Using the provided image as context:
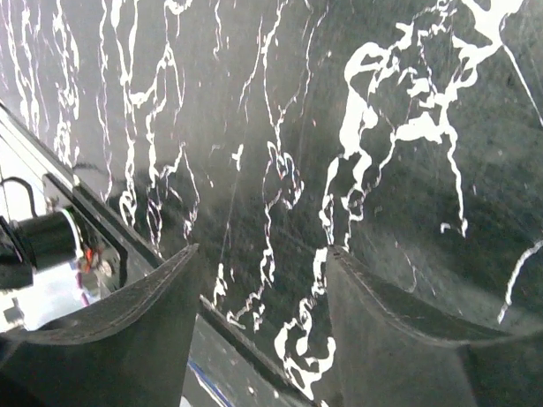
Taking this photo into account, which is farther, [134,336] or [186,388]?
[186,388]

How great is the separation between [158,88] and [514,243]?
240 mm

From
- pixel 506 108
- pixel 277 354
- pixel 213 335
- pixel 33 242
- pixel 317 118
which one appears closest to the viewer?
pixel 506 108

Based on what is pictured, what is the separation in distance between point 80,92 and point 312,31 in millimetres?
273

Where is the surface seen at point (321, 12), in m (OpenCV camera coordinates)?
(0.023, -0.088, 0.176)

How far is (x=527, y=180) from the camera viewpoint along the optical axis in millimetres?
139

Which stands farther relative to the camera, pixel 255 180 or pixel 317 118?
pixel 255 180

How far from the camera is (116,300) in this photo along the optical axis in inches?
3.55

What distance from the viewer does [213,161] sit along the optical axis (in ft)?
0.84

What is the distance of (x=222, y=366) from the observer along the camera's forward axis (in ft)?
1.07

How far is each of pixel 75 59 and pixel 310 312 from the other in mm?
314

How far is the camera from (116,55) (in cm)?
30.4

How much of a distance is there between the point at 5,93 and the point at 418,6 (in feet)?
1.88

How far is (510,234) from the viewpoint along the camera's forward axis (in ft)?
0.48

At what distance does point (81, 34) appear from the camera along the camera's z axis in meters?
0.33

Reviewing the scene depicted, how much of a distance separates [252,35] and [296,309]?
163 mm

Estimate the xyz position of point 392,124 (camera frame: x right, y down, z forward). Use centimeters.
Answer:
(5.3, -3.5, 16.8)

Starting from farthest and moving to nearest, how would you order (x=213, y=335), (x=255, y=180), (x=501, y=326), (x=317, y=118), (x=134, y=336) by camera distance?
1. (x=213, y=335)
2. (x=255, y=180)
3. (x=317, y=118)
4. (x=501, y=326)
5. (x=134, y=336)

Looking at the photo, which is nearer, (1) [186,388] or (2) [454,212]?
(2) [454,212]

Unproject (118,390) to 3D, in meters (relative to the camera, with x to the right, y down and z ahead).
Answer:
(-0.027, 0.034, 0.068)

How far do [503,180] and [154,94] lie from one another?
23.3 cm

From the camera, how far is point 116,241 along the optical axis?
0.40 metres

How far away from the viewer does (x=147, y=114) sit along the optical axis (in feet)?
0.97
